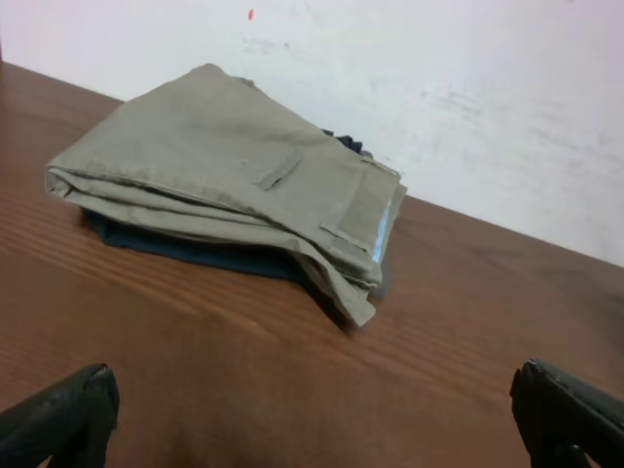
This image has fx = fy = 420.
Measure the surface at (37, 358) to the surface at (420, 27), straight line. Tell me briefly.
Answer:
Roughly 49.7 centimeters in a straight line.
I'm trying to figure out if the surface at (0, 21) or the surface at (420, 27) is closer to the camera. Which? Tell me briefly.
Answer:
The surface at (420, 27) is closer.
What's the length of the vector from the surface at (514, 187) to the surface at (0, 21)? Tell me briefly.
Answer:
Close to 73.7 centimeters.
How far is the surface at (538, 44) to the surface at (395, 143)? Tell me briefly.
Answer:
It comes to 20.0 centimeters.
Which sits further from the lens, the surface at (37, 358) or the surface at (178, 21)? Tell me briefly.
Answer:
The surface at (178, 21) lies farther out.
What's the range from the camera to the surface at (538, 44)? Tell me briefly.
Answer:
It's about 48.7 centimeters away.
